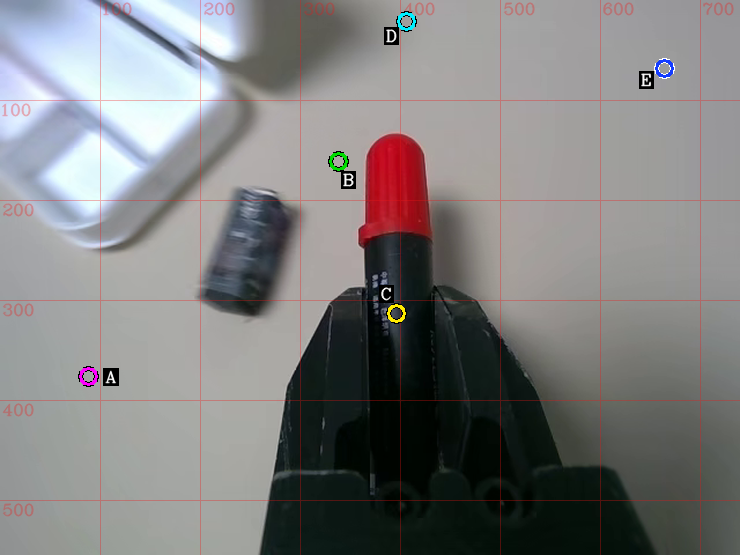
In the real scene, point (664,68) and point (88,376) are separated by 9.3 inches, point to point.
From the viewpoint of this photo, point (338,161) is 6.8 inches away.
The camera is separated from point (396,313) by 4.3 inches.
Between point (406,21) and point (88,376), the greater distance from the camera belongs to point (406,21).
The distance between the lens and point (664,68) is 6.7 inches.
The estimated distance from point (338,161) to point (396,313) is 3.4 inches.
